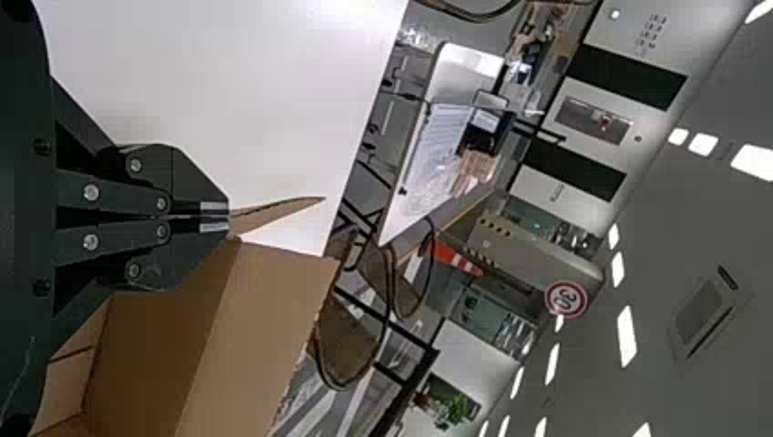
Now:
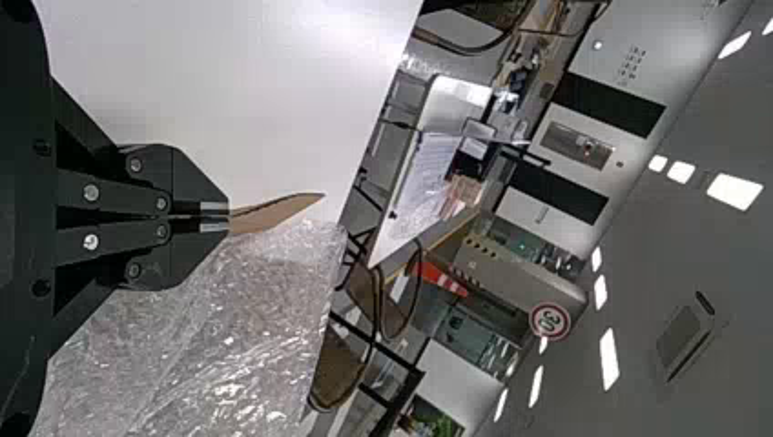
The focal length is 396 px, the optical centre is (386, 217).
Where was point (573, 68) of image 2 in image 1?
[589, 39]
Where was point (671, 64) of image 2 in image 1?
[694, 31]
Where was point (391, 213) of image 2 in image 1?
[400, 190]
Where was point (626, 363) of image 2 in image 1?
[644, 340]
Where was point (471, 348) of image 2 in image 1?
[486, 328]
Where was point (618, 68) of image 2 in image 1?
[637, 37]
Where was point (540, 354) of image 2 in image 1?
[556, 332]
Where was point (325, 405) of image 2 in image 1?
[340, 383]
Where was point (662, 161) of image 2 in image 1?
[683, 133]
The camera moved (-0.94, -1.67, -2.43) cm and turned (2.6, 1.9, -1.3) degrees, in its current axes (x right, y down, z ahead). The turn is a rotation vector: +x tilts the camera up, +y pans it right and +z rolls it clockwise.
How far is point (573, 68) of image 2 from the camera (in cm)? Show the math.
Match in image 1: (589, 39)
Lens distortion: small
Without the rotation = (589, 39) rotated by (-2.6, -1.9, 1.3) degrees = (573, 67)
Shift in y = 67 - 68 = -1 px, too small to triangulate
Depth: about 923.4 cm
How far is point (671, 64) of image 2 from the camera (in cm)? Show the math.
Match in image 1: (694, 31)
Lens distortion: small
Without the rotation = (694, 31) rotated by (-2.6, -1.9, 1.3) degrees = (672, 63)
Shift in x = 672 - 671 = 1 px, too small to triangulate
Depth: about 831.5 cm
